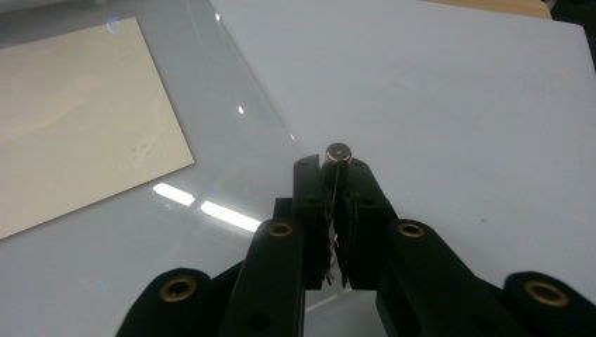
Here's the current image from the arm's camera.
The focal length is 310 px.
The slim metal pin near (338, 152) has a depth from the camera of 93 millimeters.
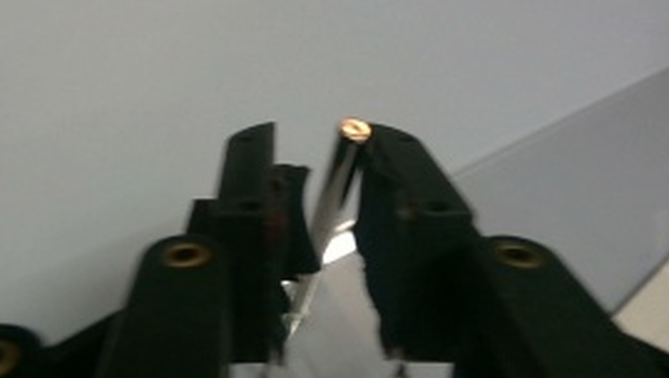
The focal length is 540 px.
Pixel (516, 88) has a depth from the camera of 238 millimeters.
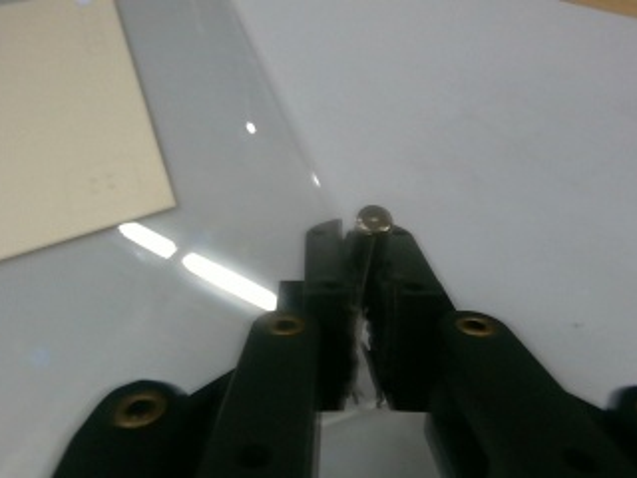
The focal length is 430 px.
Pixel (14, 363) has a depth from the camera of 129 millimeters.
